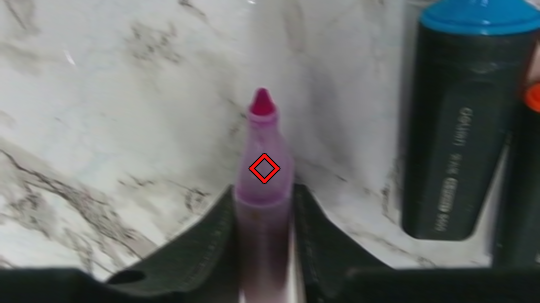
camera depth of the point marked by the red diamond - 11.8 cm
